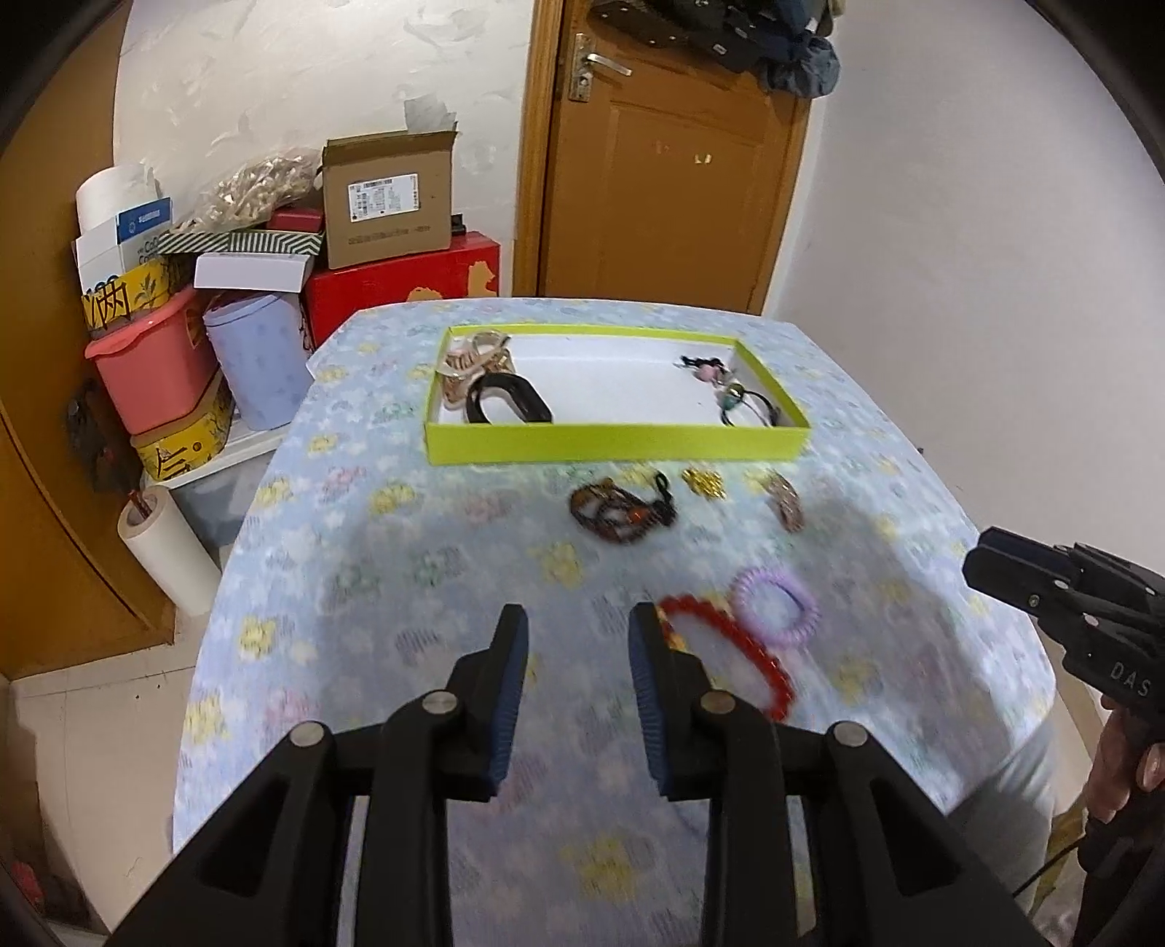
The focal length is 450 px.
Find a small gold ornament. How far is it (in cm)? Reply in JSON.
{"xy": [703, 481], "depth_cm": 29.3}
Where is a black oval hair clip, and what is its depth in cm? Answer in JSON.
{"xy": [510, 398], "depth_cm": 33.9}
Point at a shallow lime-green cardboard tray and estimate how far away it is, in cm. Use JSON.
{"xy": [619, 443], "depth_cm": 28.9}
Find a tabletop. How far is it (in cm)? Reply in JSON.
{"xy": [378, 568], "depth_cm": 22.2}
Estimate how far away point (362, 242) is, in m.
0.65
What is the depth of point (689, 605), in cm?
22.0
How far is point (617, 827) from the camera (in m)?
0.14
